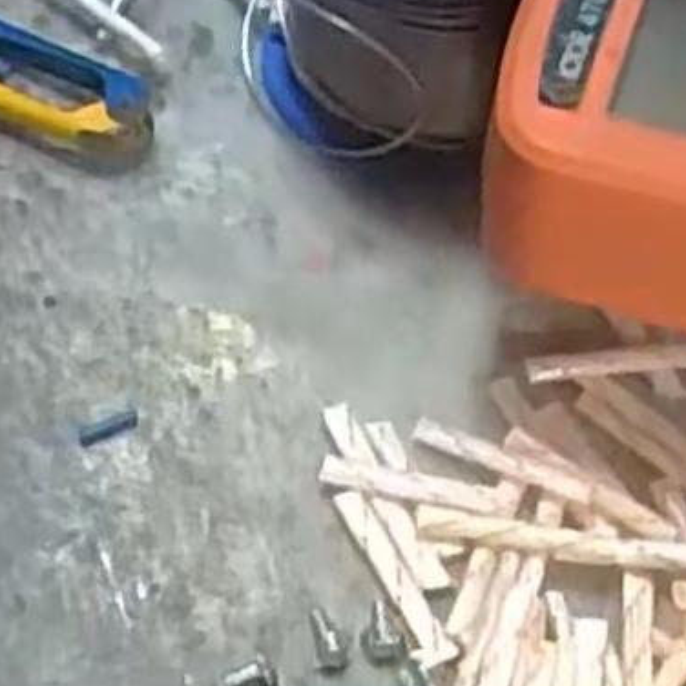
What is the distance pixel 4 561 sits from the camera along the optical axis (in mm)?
200

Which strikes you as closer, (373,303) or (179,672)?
(179,672)

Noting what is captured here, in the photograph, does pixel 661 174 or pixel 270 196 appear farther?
pixel 270 196

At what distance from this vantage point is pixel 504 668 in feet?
0.627

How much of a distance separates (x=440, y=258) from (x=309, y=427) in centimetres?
4.4

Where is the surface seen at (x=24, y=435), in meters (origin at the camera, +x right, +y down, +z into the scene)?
(-0.054, 0.016, 0.213)

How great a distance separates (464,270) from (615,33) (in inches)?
2.30

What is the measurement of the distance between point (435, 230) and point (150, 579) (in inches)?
3.39

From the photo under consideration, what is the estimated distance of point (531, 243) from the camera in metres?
0.197

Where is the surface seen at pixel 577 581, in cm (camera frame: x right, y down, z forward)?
(3.7, 3.7, 20.6)

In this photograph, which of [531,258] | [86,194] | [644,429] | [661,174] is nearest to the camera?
[661,174]

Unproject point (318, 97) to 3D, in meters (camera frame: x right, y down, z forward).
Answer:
(-0.005, -0.049, 0.253)

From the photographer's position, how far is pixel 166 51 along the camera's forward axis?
0.861ft

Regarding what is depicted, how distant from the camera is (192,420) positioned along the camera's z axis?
0.711 ft

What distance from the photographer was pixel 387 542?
20.6 centimetres

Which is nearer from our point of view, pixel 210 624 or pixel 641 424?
pixel 210 624

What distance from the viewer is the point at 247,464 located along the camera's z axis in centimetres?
21.4

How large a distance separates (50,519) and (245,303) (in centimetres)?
5.4

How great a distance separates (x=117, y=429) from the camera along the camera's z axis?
21.4cm

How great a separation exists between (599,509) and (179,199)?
3.87 inches

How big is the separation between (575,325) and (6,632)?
114mm

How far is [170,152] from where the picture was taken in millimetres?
252

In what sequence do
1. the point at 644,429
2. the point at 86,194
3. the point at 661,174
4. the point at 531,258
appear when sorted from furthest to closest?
the point at 86,194 > the point at 644,429 > the point at 531,258 > the point at 661,174
